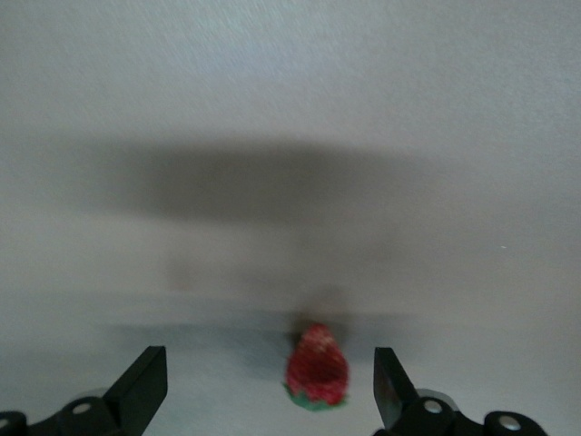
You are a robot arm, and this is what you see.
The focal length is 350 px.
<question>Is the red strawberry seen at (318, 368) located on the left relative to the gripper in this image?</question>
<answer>No.</answer>
